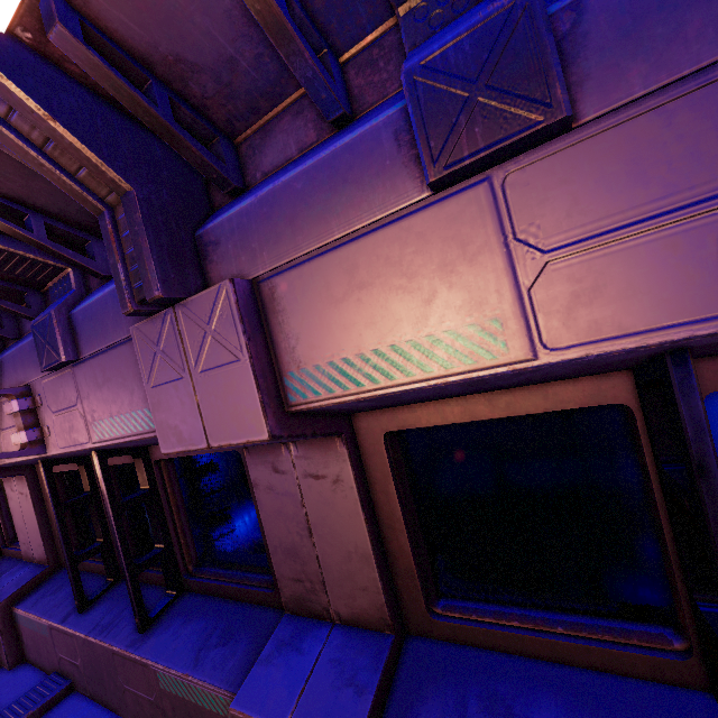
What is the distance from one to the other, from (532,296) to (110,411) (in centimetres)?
274

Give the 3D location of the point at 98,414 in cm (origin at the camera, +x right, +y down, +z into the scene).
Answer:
(-190, 41, 262)

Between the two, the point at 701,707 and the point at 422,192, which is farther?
the point at 701,707

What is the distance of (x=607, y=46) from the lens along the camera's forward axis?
38.0 inches

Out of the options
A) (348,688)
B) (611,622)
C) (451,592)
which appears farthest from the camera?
(451,592)

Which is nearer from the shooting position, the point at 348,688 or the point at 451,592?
the point at 348,688

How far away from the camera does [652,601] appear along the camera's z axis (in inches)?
66.9

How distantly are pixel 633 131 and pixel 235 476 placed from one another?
3187 millimetres

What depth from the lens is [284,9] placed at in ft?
3.93

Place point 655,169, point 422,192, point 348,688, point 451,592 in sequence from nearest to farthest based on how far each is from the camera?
point 655,169, point 422,192, point 348,688, point 451,592

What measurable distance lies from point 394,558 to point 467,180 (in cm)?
205

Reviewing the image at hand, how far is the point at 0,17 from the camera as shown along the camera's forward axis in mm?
1279

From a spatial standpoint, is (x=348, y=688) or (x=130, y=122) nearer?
(x=130, y=122)

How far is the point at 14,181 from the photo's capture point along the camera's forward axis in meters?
1.99

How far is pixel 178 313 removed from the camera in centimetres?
181

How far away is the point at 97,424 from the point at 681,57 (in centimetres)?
348

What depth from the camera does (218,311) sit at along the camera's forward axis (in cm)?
166

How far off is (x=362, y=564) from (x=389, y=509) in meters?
0.36

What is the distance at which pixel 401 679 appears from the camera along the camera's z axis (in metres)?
1.97

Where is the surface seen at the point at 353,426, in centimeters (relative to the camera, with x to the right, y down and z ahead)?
(-3, 41, 218)

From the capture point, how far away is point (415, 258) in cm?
131

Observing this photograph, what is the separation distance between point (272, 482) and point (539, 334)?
1951mm

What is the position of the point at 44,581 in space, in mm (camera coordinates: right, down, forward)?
(-3958, 2801, 4516)
